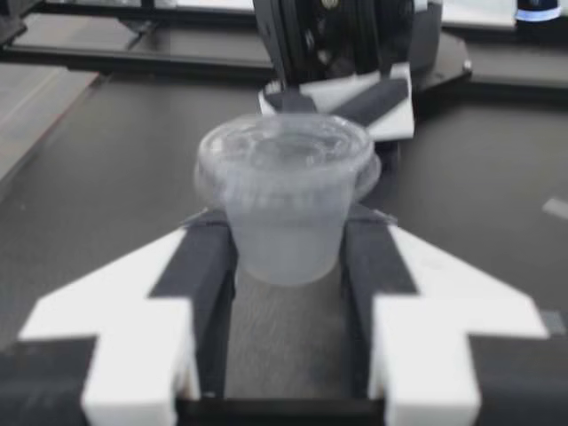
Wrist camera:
<question>Distance of the surface at 531,264 relative to the surface at 14,184 in mm? Return JSON.</question>
<answer>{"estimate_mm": 423}</answer>
<question>What is the depth value of the surface at 493,161 in mm? Return JSON.</question>
<answer>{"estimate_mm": 530}</answer>
<question>I want to know how far the surface at 190,63 is from the camera. Answer in mm. Return JSON.</question>
<answer>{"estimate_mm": 667}</answer>
<question>What's the z-distance of the surface at 97,34 from the camera in mm? Return JSON.</question>
<answer>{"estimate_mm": 781}</answer>
<question>Does the surface at 531,264 or the surface at 560,175 sit farther from the camera? Return JSON.</question>
<answer>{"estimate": "surface at 560,175"}</answer>
<question>Say which is nearer to the lens: the surface at 248,90 or the surface at 14,184. Return JSON.</question>
<answer>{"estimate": "surface at 14,184"}</answer>
